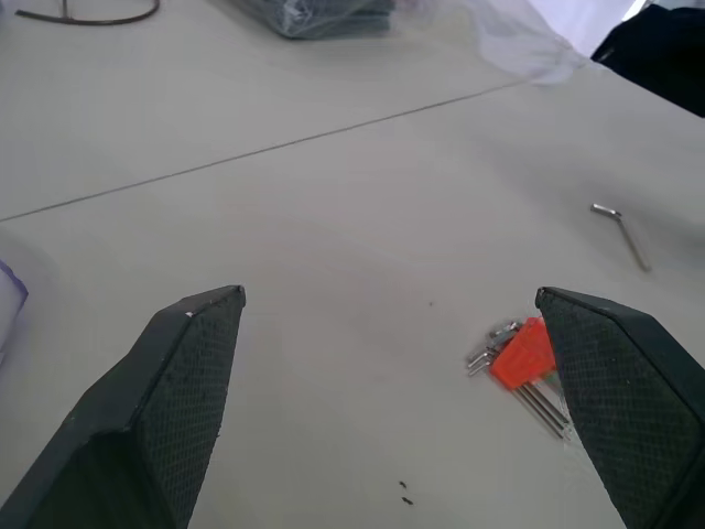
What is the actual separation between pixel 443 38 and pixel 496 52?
2.85 inches

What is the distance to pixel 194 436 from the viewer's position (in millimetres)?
72

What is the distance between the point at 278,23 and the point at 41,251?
0.324 meters

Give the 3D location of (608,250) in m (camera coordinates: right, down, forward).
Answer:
(0.185, -0.012, 0.312)

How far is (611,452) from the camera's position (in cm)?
7.4

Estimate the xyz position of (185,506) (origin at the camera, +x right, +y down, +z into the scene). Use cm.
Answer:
(-2.6, 3.8, 6.8)

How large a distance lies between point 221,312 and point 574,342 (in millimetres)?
70

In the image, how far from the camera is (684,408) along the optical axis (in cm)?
6.0

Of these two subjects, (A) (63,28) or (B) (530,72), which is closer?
(A) (63,28)

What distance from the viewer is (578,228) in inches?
12.67

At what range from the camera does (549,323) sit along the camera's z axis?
3.79 inches

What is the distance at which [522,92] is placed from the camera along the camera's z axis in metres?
0.505

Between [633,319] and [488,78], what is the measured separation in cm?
49.8

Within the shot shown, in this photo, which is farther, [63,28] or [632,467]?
[63,28]

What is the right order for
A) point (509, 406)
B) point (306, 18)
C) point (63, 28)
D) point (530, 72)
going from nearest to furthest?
point (509, 406) < point (63, 28) < point (306, 18) < point (530, 72)

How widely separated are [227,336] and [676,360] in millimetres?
79

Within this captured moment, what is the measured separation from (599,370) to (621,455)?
0.014 metres

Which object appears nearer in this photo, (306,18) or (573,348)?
(573,348)

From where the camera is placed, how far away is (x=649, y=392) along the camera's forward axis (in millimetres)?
65

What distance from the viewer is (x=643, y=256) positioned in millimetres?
318

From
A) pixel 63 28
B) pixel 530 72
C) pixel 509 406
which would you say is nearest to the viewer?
pixel 509 406

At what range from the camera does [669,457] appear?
61 mm

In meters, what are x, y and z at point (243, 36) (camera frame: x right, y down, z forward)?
(-0.102, -0.215, 0.402)
